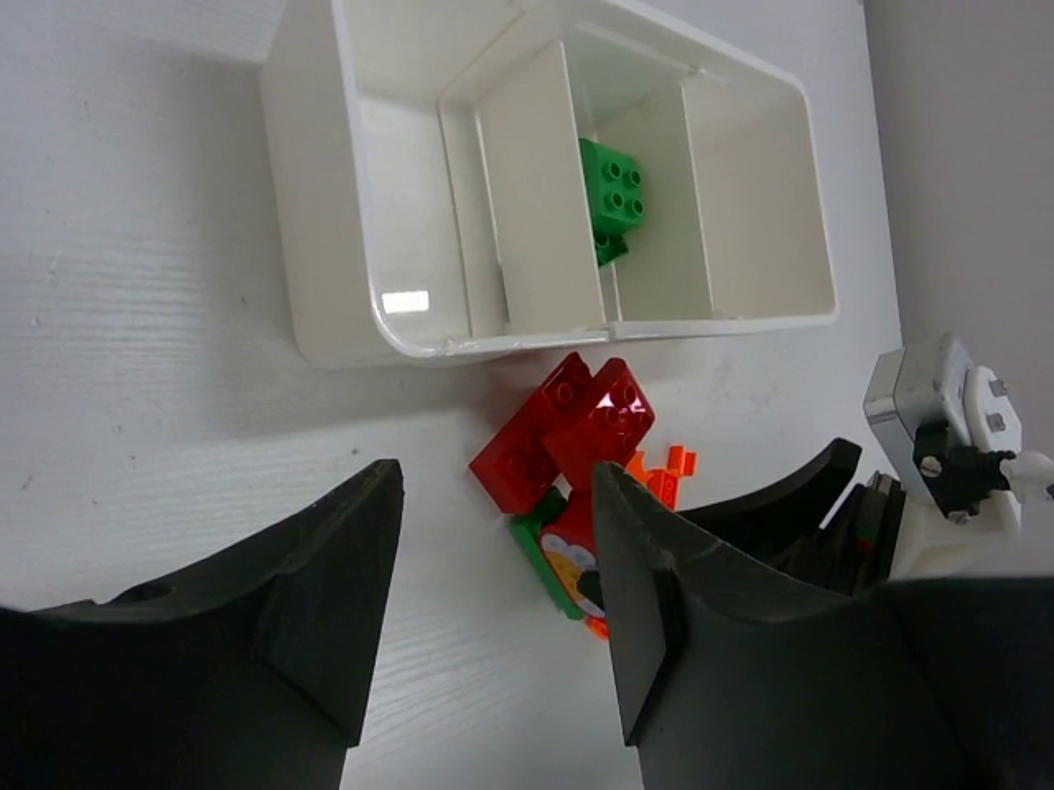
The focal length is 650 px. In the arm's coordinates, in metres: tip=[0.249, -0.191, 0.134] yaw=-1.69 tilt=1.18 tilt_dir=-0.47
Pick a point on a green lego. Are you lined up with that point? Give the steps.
Green lego: at (613, 173)
Where the gripper would land if lowered straight down: (296, 489)
Gap right in the picture ≈ 0.141 m
Gap up in the picture ≈ 0.163 m
Picture right, in the arm's axes = (cos(yaw), sin(yaw)) = (cos(-1.69), sin(-1.69)) = (-0.119, -0.993)
Picture up, in the arm's axes = (-sin(yaw), cos(yaw)) = (0.993, -0.119)
Move = gap right × picture right + gap up × picture up = 0.141 × (-0.119, -0.993) + 0.163 × (0.993, -0.119) = (0.145, -0.159) m
Target = tip + move = (0.249, -0.191) + (0.145, -0.159) = (0.394, -0.350) m
Length of the move = √(0.145² + (-0.159)²) = 0.215 m
Lined up (within 0.02 m)? 0.215 ≥ 0.02, so no
